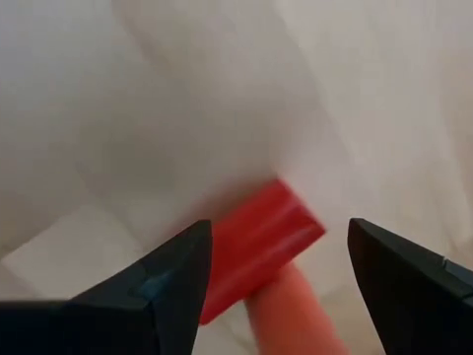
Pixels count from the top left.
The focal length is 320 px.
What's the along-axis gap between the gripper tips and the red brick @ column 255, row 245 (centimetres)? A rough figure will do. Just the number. 1
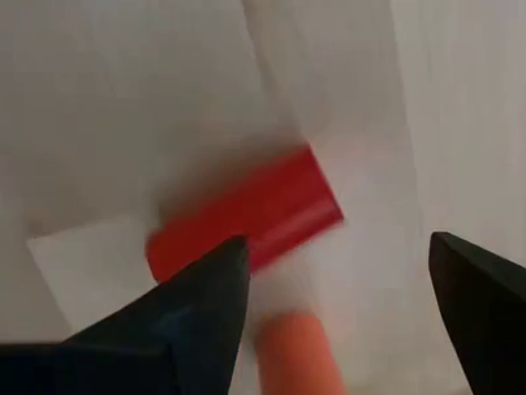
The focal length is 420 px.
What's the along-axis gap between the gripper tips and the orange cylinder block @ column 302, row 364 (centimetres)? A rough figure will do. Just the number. 3
